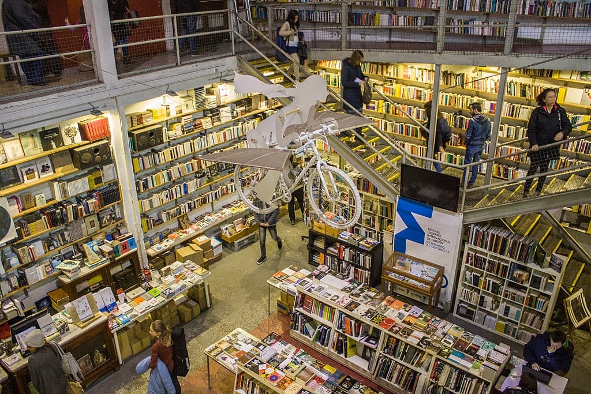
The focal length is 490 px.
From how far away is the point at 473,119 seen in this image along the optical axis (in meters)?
7.84

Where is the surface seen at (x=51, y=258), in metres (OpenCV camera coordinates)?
(-3.89, 0.98, 7.73)

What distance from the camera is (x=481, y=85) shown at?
9.20 metres

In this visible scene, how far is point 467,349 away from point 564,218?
4.49m

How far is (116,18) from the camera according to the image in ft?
25.6

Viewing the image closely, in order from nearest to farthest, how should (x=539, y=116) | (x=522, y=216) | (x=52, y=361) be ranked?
(x=52, y=361) → (x=539, y=116) → (x=522, y=216)

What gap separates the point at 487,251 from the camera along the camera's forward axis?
23.8ft

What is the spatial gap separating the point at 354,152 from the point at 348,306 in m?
2.81

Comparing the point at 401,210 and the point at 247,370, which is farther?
the point at 401,210

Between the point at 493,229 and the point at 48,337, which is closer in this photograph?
the point at 48,337

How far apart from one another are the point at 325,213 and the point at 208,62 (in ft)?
11.0

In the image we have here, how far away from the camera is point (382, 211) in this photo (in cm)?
930

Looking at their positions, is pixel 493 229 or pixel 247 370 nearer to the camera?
pixel 247 370

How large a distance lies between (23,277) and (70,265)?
665 millimetres

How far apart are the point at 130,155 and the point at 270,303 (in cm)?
340

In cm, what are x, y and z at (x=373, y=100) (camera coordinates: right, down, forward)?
(170, -210, 1058)

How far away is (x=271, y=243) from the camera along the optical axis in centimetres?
995

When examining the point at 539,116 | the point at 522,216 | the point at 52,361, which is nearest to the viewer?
the point at 52,361

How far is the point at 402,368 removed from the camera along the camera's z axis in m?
6.23

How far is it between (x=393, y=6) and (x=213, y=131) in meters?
4.55

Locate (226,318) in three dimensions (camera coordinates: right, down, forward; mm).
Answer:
(-1109, 1957, 7816)

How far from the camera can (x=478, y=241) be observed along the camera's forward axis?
7.34 m

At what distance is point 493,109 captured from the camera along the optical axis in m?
9.23
